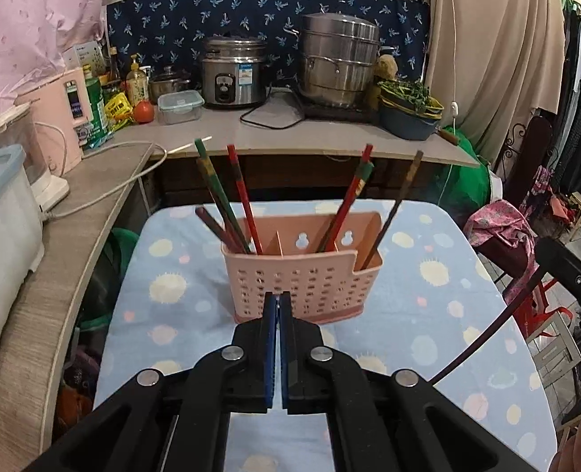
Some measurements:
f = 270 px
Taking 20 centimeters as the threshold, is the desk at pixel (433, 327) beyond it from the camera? yes
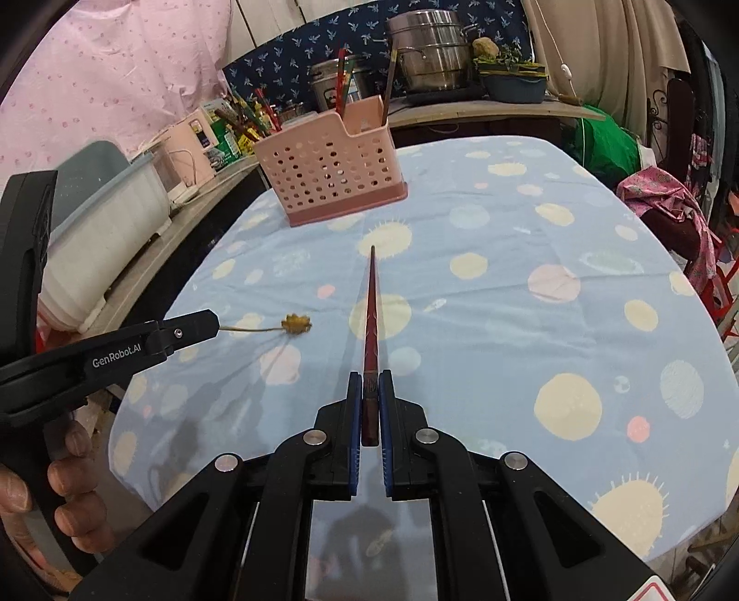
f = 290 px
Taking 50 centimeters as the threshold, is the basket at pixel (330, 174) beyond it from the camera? no
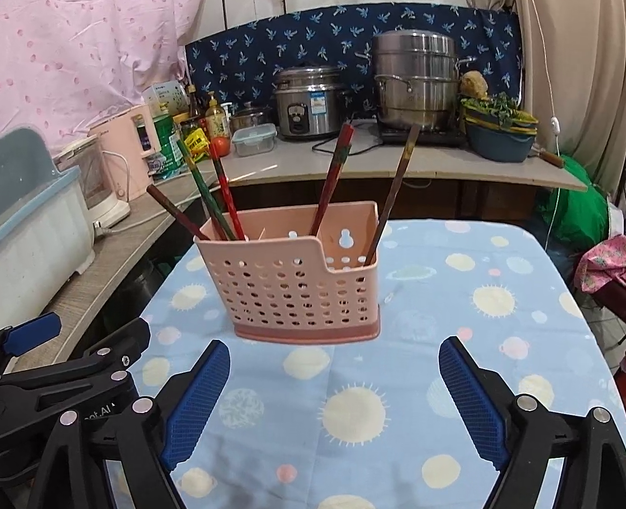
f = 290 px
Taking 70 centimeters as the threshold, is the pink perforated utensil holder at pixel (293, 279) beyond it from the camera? no
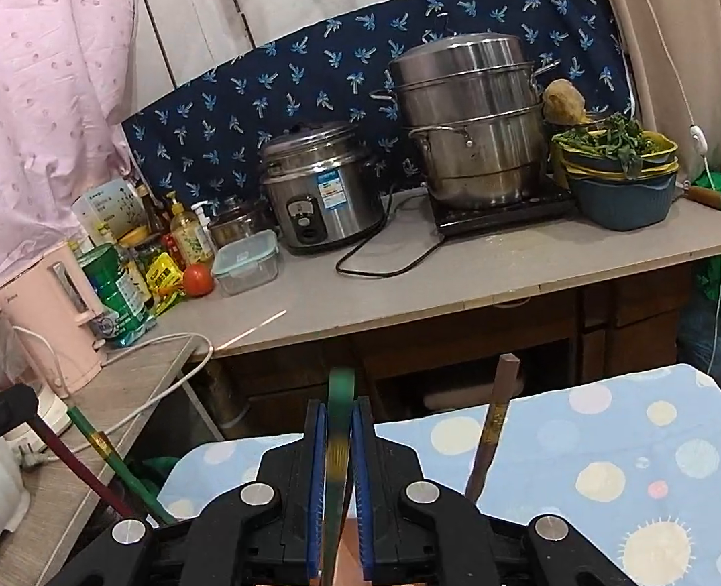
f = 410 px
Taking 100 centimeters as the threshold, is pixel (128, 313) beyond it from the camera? no
